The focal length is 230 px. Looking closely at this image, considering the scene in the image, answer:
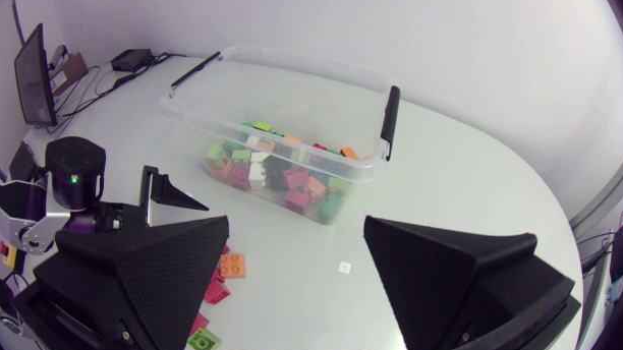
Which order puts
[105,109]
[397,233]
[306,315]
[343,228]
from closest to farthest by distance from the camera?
[397,233]
[306,315]
[343,228]
[105,109]

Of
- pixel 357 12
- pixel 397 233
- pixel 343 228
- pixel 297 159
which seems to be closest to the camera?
pixel 397 233

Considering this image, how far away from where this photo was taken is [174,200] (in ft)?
0.844

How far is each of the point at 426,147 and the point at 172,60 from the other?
0.906 meters

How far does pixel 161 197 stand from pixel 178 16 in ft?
2.409

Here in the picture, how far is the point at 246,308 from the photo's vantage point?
26.5cm

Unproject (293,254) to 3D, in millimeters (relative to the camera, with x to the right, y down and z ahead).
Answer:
(-24, 114, 317)

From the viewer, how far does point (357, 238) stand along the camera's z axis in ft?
1.100

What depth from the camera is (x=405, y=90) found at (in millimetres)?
551

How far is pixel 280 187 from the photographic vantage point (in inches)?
11.88

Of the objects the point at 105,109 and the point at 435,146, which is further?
the point at 105,109

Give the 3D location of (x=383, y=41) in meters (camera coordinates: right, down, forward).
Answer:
(0.179, -0.320, 0.474)

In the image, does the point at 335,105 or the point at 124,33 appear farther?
the point at 124,33

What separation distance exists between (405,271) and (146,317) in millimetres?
81

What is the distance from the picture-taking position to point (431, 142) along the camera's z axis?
46.8cm

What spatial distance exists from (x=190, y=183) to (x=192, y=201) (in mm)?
119

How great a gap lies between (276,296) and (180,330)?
0.822 feet

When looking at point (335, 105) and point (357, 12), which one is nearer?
point (335, 105)

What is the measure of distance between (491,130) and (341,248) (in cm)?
56.1

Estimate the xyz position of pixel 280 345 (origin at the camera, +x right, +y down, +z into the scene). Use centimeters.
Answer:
(-3.6, 22.1, 23.7)

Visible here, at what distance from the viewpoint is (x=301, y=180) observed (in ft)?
0.857

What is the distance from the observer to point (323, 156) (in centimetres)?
19.5

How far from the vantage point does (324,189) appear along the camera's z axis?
25.9 cm
